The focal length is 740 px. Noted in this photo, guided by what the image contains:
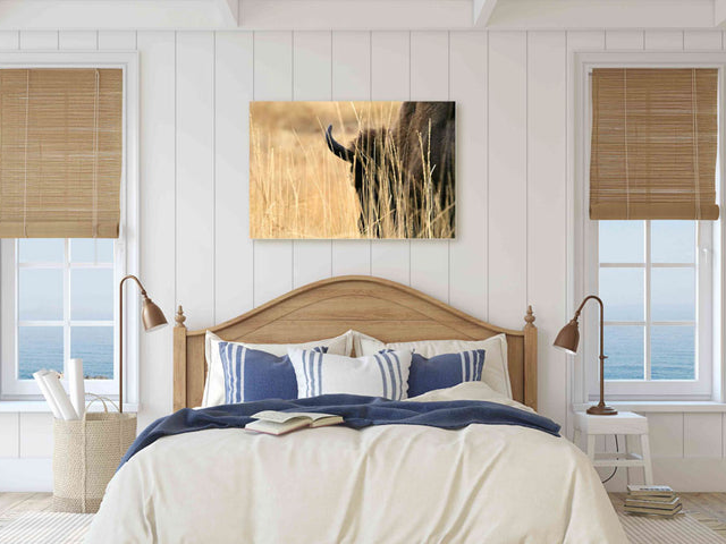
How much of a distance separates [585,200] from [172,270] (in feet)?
7.77

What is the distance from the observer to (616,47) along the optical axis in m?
4.20

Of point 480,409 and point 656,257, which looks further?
point 656,257

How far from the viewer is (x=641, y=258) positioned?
433 cm

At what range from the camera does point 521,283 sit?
4201 mm

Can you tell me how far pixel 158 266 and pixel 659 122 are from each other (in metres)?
2.94

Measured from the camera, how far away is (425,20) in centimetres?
416

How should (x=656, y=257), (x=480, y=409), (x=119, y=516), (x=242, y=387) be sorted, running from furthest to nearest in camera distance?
(x=656, y=257) → (x=242, y=387) → (x=480, y=409) → (x=119, y=516)

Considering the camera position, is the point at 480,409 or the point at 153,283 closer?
the point at 480,409

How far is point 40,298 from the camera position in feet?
14.2

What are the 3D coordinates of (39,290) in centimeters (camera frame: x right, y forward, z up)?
(-190, 434, -11)

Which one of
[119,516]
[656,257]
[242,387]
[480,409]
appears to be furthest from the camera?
[656,257]

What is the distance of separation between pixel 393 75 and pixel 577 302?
1.65m

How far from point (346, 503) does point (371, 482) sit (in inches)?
4.3

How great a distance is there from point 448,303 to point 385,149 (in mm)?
939

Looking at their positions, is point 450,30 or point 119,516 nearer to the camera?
point 119,516

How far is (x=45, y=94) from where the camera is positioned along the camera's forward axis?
418 cm

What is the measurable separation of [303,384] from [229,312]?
862mm

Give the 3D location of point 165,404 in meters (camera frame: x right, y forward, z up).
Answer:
(-1.11, 4.16, -0.74)

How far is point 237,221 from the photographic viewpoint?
4184mm

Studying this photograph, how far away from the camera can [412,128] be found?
13.7 ft

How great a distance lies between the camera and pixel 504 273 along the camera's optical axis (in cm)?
420

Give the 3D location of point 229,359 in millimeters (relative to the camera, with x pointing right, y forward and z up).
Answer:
(-668, 3724, -441)
